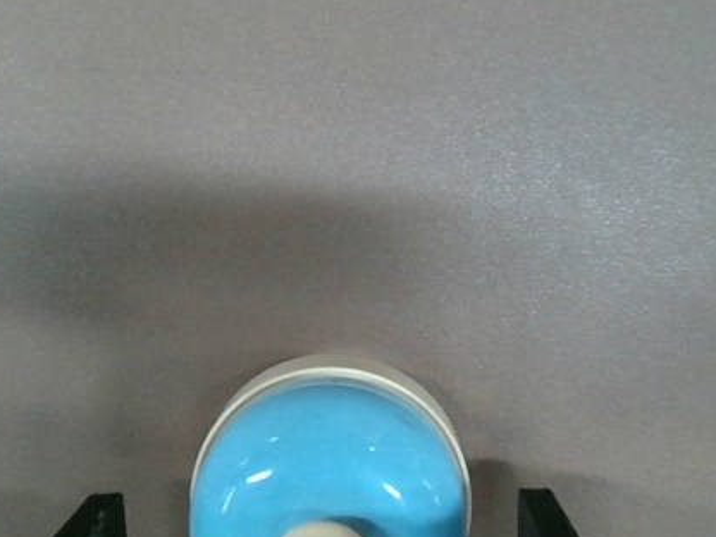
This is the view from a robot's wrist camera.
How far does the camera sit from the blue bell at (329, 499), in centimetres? 12.0
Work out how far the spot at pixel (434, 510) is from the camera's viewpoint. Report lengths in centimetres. 12.4
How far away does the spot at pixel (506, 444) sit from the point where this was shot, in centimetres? 15.5
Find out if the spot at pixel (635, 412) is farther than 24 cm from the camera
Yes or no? no
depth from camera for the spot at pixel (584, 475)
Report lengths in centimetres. 15.5
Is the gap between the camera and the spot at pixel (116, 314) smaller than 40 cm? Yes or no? yes
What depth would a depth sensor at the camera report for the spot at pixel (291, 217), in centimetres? 15.3
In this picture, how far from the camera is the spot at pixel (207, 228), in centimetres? 15.3
